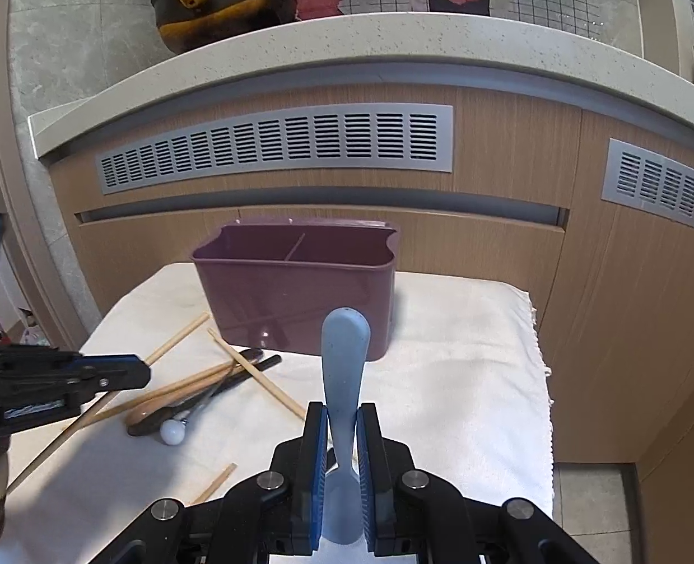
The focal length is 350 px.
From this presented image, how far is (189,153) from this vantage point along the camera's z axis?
440 mm

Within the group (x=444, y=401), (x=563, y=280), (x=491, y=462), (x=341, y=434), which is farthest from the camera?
(x=563, y=280)

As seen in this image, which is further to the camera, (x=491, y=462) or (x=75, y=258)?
(x=75, y=258)

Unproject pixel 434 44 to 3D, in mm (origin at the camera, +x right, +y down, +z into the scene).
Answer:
(89, -246, 283)

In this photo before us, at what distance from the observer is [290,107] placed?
14.96 inches

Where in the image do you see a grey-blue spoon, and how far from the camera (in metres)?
(345, 358), 0.105 metres

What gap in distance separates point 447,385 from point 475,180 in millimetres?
237

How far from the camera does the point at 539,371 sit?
0.939ft

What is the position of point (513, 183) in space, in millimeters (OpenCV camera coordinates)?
(193, -119, 359)

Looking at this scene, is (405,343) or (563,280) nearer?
(405,343)

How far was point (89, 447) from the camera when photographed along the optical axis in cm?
23.0

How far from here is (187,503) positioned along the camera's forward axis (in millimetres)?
196

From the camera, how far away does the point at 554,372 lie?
1.535ft

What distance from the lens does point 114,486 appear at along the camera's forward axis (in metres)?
0.200

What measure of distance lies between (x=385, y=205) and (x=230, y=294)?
8.84 inches

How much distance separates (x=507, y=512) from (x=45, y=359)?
245 millimetres

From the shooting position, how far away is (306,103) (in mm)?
374

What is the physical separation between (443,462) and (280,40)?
1.436 ft
